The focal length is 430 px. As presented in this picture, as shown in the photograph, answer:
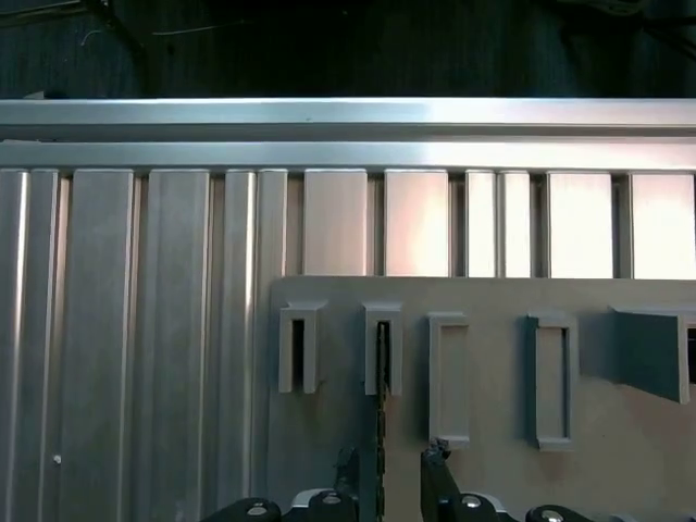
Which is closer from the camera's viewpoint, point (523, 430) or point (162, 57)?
point (523, 430)

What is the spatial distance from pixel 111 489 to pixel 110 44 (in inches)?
44.99

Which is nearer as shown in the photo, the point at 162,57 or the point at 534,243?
the point at 534,243

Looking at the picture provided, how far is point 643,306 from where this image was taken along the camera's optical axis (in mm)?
201

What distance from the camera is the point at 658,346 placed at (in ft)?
0.563

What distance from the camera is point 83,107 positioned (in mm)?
214

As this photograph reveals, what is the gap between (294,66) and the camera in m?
1.016

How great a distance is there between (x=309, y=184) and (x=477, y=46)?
38.95 inches

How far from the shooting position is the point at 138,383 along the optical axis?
8.27 inches

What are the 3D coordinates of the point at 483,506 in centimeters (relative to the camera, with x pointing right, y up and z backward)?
(3.8, -6.6, -11.8)

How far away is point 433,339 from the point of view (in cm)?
19.1

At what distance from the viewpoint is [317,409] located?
0.203m

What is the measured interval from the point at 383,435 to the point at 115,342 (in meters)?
0.137

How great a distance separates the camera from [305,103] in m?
0.212

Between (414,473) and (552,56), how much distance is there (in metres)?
1.096

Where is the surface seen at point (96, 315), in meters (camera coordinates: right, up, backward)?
(-0.123, -0.024, -0.211)

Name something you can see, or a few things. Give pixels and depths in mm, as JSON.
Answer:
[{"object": "raised edge rail", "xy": [348, 113], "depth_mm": 210}]

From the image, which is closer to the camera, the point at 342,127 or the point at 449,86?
the point at 342,127
